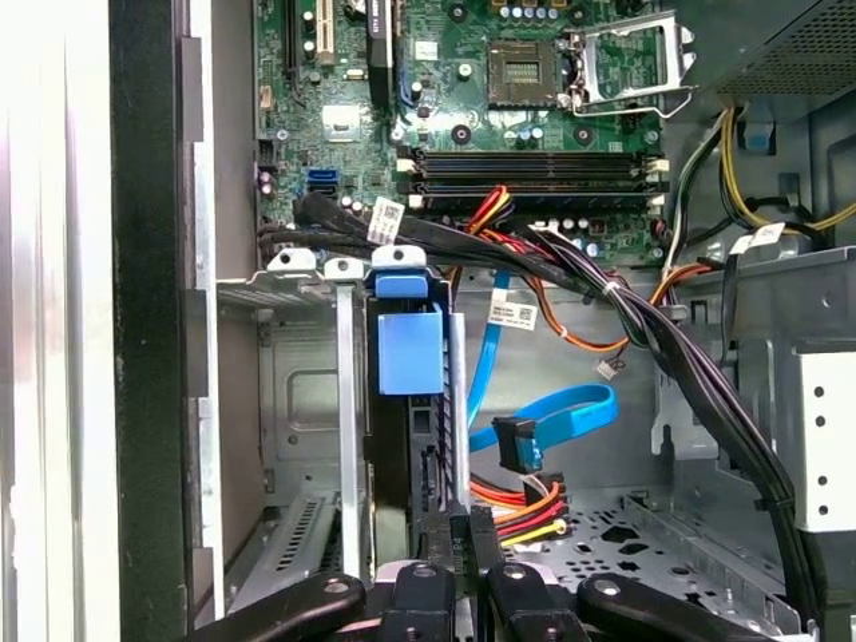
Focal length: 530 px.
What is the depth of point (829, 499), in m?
0.18
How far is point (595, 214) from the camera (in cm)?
32.0
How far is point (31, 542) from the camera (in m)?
0.31
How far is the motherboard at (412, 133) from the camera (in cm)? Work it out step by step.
Real span ≈ 24.3 cm
Edges: (257, 133), (660, 133)
Span in the image = 660 - 257 = 403 px
Distance = focal length × real span / span in the image = 530 × 24.3 / 403 = 32.0 cm
